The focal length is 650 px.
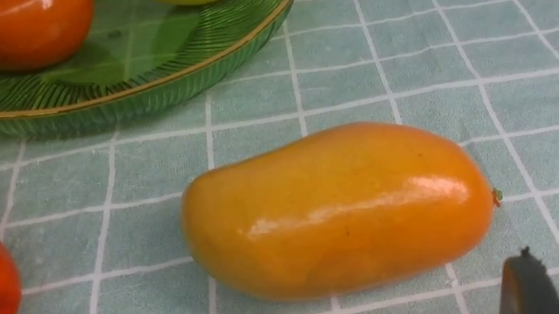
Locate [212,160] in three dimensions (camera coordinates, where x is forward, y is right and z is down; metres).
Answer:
(0.325, -0.033, 0.002)

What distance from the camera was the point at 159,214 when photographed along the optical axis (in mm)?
304

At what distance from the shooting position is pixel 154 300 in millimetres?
268

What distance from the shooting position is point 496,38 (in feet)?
1.188

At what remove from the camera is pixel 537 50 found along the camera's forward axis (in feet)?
1.138

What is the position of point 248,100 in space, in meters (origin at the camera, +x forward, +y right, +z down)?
(0.356, -0.017, -0.031)

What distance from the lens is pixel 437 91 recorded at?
0.335 metres

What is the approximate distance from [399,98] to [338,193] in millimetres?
124

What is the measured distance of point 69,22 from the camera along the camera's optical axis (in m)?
0.380

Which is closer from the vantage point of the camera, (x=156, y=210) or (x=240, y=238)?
(x=240, y=238)

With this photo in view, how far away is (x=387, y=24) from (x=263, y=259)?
21.1 centimetres

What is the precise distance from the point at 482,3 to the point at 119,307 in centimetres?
27.4

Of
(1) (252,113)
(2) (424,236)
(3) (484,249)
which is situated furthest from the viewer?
(1) (252,113)

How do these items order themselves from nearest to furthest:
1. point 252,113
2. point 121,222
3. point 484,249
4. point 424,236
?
point 424,236
point 484,249
point 121,222
point 252,113

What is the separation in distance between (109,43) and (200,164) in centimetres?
14.1

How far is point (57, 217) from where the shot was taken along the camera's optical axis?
313mm

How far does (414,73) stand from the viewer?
35.0 cm

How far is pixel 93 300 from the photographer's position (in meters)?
0.274

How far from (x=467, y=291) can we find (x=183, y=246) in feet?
0.397

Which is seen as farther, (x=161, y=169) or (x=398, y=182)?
(x=161, y=169)

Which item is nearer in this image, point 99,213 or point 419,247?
point 419,247

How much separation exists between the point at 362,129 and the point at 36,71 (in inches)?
9.45

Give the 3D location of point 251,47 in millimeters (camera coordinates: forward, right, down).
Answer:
(354, -15, -59)
